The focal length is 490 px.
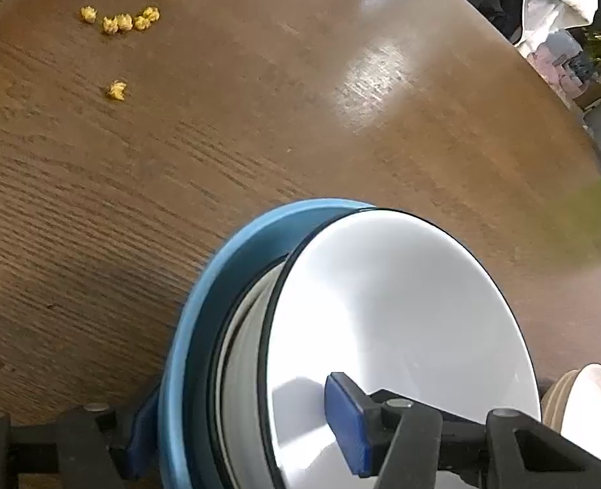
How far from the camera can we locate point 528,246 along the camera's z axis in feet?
1.442

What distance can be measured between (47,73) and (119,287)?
123mm

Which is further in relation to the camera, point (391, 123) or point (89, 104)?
point (391, 123)

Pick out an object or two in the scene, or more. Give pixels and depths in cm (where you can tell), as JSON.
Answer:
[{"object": "white bowl", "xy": [397, 326], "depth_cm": 17.3}, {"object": "blue bowl", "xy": [190, 353]}]

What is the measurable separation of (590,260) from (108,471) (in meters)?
0.622

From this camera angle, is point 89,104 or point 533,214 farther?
point 533,214

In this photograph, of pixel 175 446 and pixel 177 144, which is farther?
pixel 177 144

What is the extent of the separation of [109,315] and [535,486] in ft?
0.589

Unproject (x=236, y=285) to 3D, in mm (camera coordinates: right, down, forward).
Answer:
(-18, 11, 137)

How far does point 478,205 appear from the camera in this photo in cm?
40.6

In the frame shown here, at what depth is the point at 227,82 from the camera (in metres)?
0.289

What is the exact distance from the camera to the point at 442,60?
48.7cm

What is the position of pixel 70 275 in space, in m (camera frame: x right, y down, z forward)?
(-0.099, 0.013, 0.193)

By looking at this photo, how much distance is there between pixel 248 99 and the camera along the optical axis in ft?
0.961

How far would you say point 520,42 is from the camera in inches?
52.33

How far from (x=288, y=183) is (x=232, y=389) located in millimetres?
186

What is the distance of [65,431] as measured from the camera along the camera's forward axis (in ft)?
0.265

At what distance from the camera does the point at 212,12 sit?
0.308 m
